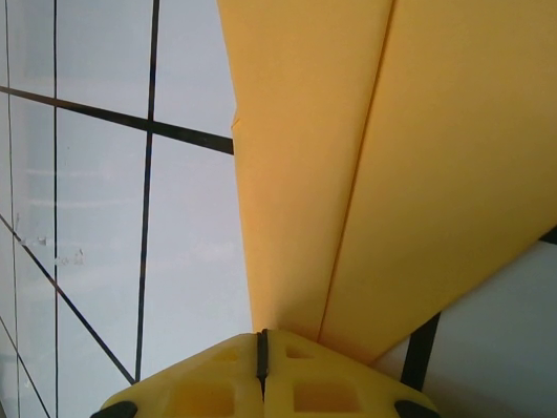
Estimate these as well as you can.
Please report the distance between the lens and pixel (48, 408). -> 10.2 in
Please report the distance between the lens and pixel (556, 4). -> 2.0 in
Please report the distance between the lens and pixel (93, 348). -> 7.5 in
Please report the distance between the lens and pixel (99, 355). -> 7.3 in
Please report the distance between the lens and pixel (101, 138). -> 6.4 in
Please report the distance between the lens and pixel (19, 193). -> 10.6 in
